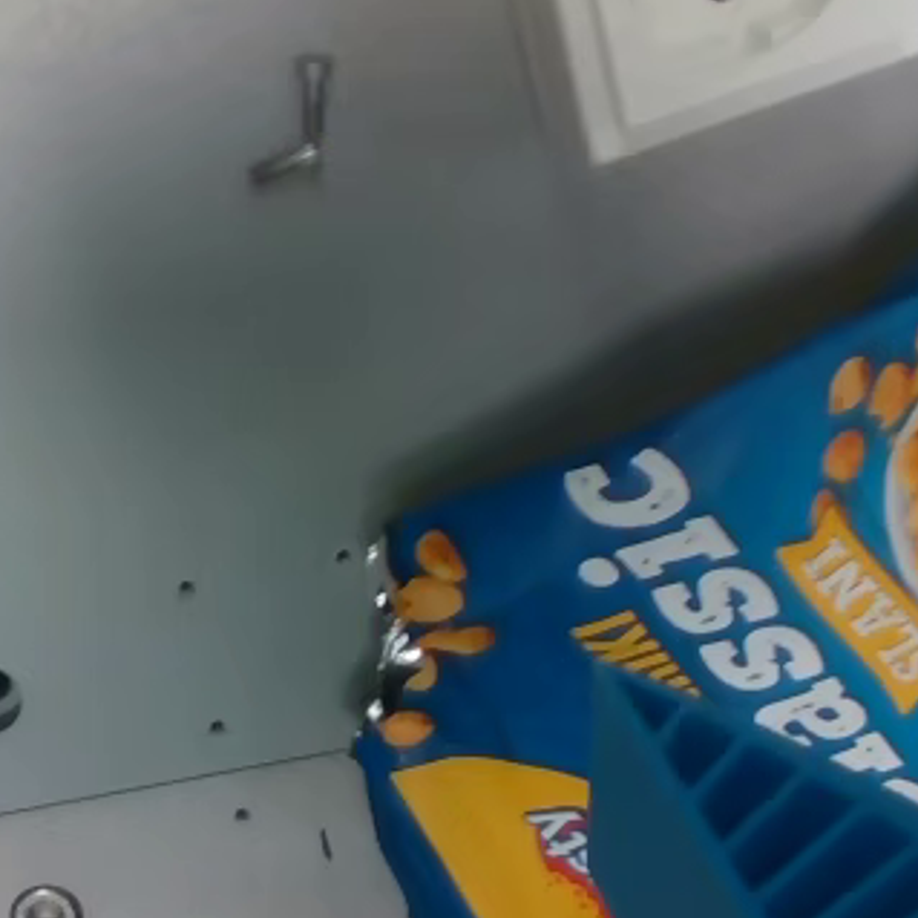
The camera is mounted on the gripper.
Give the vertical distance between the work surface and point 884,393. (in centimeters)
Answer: 3.8 cm
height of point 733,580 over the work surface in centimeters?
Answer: 4.3 cm
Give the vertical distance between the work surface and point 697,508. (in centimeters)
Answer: 4.4 cm
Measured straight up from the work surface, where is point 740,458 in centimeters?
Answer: 4.4 cm
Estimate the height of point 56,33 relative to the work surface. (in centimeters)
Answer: 0.0 cm
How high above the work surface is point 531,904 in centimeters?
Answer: 3.4 cm
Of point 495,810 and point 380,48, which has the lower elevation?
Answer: point 380,48
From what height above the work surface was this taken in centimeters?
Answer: 36.4 cm
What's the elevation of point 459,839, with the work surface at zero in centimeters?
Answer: 3.2 cm
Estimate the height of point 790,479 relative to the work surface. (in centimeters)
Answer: 4.2 cm
